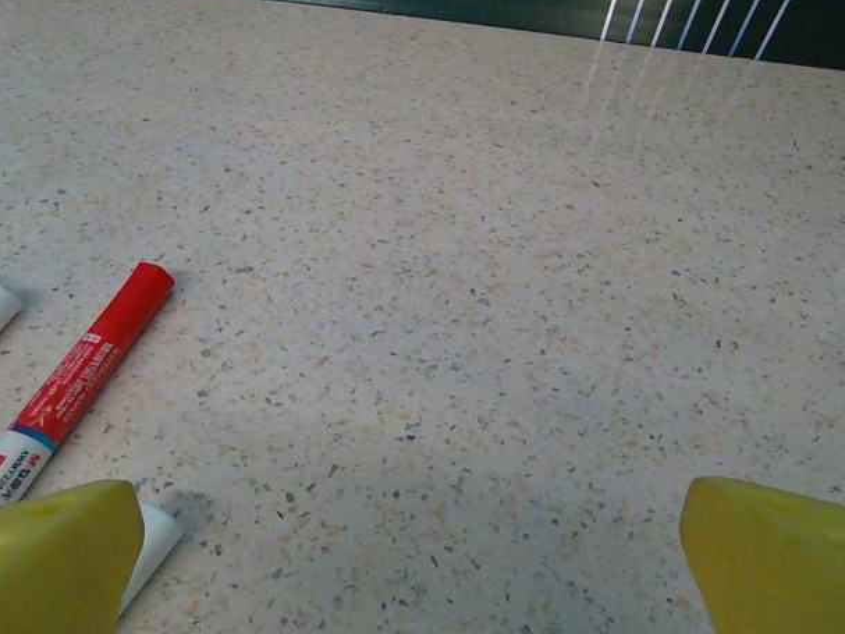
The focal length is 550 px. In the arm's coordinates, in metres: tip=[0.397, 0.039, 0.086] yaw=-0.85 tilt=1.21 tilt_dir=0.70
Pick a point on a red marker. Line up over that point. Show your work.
Red marker: at (87, 376)
Spot straight below the gripper: (392, 620)
Gap right in the image ≈ -0.104 m
Gap up in the image ≈ 0.067 m
Image right, in the arm's axes = (cos(yaw), sin(yaw)) = (cos(-0.85), sin(-0.85)) = (0.660, -0.751)
Image up, in the arm's axes = (-sin(yaw), cos(yaw)) = (0.751, 0.660)
Move = gap right × image right + gap up × image up = -0.104 × (0.660, -0.751) + 0.067 × (0.751, 0.660) = (-0.018, 0.122) m
Goal = tip + move = (0.397, 0.039) + (-0.018, 0.122) = (0.379, 0.161) m
Distance to move = √((-0.018)² + 0.122²) = 0.123 m
Already lined up (within 0.02 m)? 0.123 ≥ 0.02, so no
